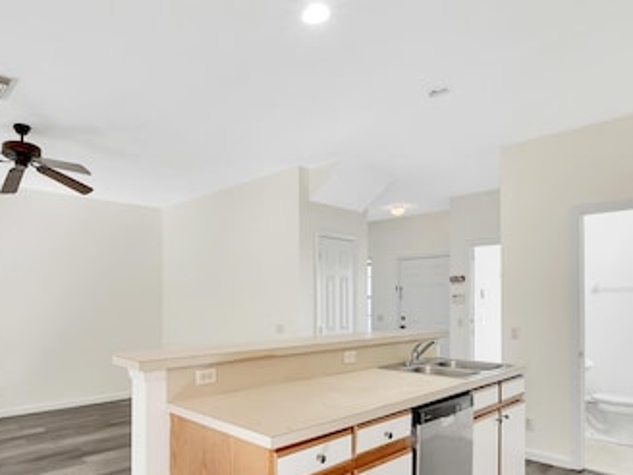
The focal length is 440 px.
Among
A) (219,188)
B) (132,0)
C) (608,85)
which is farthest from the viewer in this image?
(219,188)

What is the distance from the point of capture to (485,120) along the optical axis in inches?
155

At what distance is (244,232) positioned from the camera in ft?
16.9

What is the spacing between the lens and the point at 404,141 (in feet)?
14.2

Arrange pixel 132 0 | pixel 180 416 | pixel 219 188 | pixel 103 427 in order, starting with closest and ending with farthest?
1. pixel 180 416
2. pixel 132 0
3. pixel 103 427
4. pixel 219 188

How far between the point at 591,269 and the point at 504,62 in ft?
11.1

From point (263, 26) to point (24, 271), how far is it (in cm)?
430

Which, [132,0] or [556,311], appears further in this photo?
[556,311]

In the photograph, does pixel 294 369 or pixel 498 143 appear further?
pixel 498 143

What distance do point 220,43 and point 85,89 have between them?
3.35 feet

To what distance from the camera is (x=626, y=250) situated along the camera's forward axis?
17.7 feet

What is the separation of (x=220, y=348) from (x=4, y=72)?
214 centimetres

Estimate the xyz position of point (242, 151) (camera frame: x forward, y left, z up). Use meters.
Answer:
(4.14, 0.75, 0.77)

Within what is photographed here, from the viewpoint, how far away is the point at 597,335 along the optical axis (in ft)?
17.9

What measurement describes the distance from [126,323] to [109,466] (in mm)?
2817

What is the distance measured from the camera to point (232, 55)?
2589 millimetres

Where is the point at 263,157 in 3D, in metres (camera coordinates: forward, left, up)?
(4.35, 0.58, 0.75)

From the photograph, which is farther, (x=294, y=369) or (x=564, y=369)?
(x=564, y=369)

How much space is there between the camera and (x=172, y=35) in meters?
2.34

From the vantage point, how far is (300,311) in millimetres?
4530

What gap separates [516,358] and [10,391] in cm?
535

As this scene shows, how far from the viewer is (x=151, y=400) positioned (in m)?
1.70

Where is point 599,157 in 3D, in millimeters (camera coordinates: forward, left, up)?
(4105, -2062, 564)
